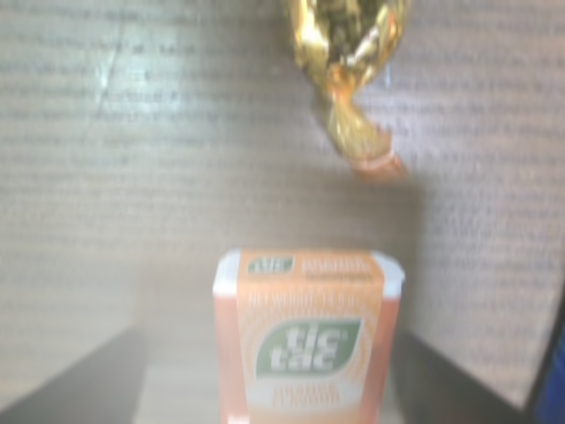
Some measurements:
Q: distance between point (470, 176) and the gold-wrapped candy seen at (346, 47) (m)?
0.040
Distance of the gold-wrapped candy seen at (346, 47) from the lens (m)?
0.069
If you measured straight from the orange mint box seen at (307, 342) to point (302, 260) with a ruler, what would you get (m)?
0.017
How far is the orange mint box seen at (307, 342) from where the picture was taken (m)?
0.075
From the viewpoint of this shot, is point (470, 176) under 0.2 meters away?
yes
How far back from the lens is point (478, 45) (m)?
0.076
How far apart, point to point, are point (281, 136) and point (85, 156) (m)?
0.041
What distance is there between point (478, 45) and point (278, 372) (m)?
0.077
